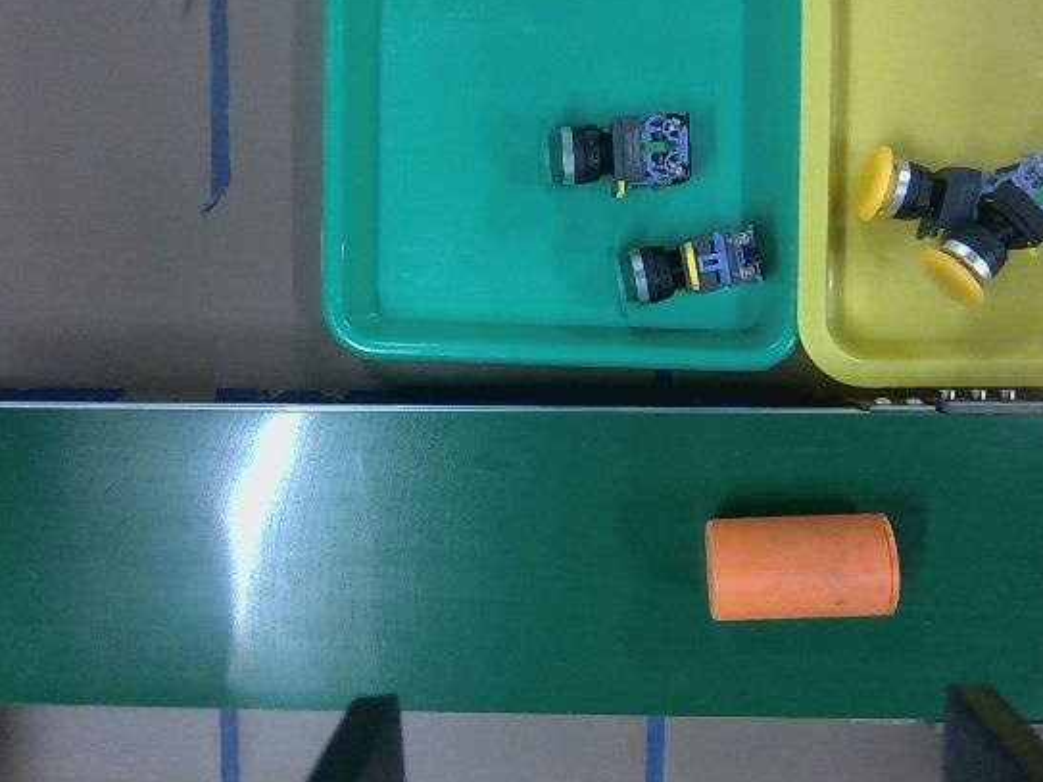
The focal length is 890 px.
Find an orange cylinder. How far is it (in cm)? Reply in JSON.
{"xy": [775, 565], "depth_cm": 40.2}
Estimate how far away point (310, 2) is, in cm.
47.9
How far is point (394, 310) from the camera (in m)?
0.49
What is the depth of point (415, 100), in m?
0.48
